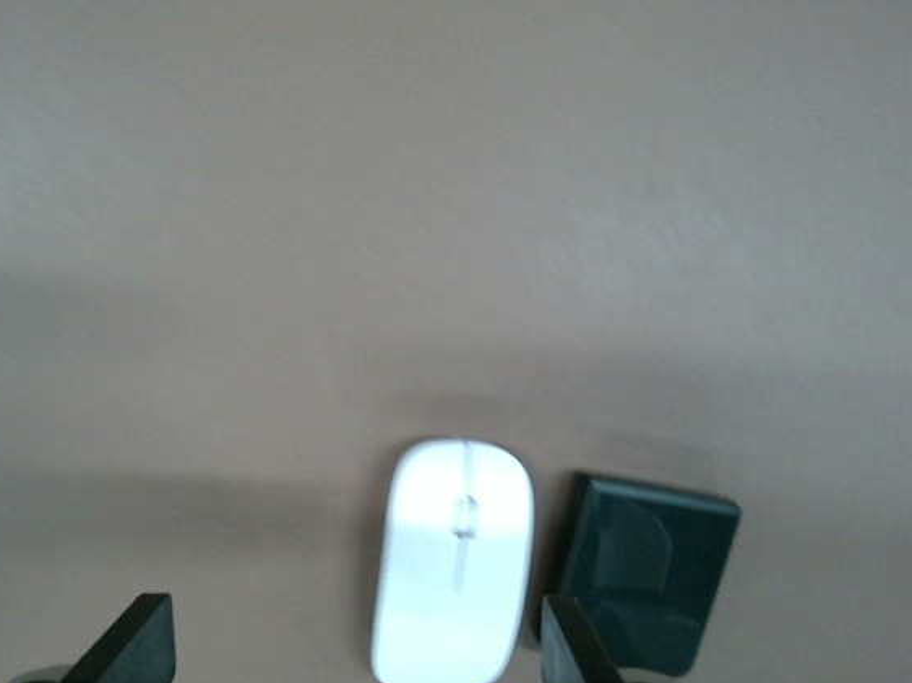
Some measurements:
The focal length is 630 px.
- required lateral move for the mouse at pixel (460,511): right
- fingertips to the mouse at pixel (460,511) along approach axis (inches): 3
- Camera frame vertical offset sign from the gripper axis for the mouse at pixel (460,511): up
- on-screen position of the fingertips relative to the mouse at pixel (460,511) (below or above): below
